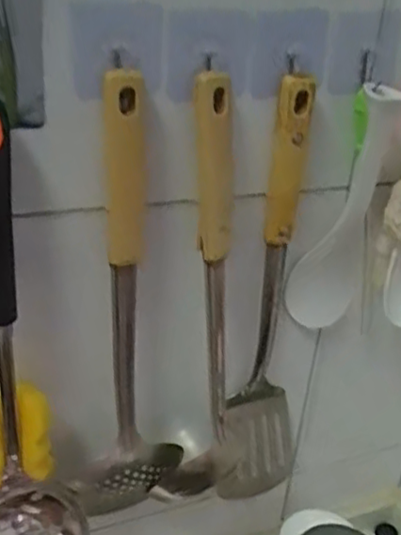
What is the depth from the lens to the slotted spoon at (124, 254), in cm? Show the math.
Opposite edges: (138, 70), (101, 514)
True size parallel to the image plane ≈ 30.3 cm
Apparent size = √((138 − 101)² + (514 − 70)²) = 446 px
Focal length ≈ 670 px
Depth = focal length × true size / apparent size = 670 × 30.3 / 446 = 45.5 cm
